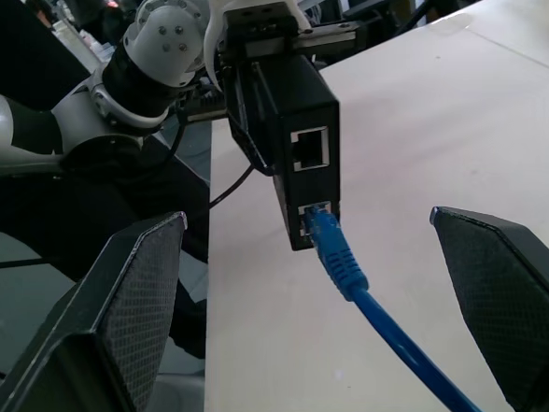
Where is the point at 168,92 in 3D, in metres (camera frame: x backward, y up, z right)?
(-0.270, 0.083, -0.078)

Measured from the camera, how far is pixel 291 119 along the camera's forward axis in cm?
11.8

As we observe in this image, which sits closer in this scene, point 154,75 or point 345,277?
point 345,277

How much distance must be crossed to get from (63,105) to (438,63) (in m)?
0.42

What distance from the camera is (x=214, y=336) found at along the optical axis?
0.28 m

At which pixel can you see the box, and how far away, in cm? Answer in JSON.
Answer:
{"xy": [293, 142], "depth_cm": 12.2}

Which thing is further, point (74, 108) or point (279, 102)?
point (74, 108)

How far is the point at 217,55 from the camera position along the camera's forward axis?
0.17 meters

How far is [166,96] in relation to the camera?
0.27 meters

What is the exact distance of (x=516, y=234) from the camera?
0.07 metres

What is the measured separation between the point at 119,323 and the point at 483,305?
7.4cm

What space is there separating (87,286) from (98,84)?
250 mm

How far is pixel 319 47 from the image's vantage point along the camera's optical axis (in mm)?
157

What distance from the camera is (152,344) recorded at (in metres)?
0.08

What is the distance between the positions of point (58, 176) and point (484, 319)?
322 mm

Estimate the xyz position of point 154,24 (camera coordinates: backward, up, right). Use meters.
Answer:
(-0.228, 0.113, -0.075)

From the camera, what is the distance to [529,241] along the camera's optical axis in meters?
0.07

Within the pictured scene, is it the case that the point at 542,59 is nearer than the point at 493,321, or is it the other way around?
the point at 493,321

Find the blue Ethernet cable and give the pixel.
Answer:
[349,274]
